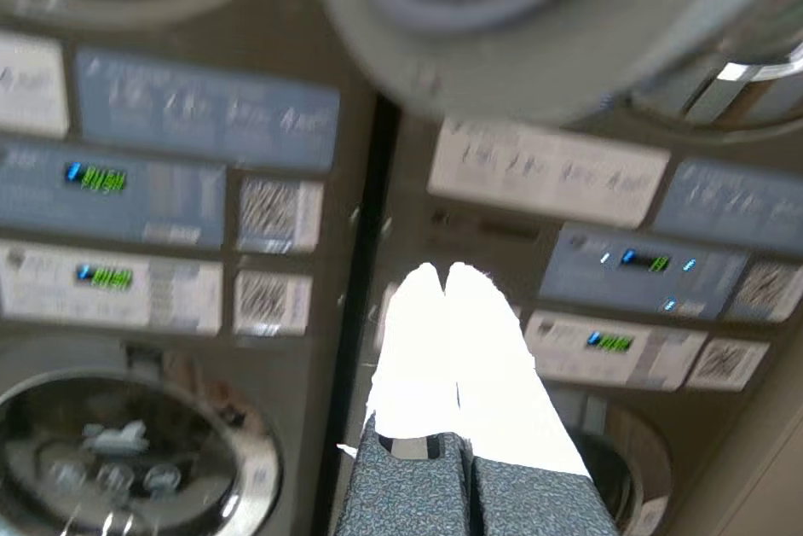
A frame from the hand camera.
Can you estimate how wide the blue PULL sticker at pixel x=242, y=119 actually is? 0.095 m.
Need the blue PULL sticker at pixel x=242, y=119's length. 0.284 m.
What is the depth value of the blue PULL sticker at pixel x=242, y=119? 0.640 m.
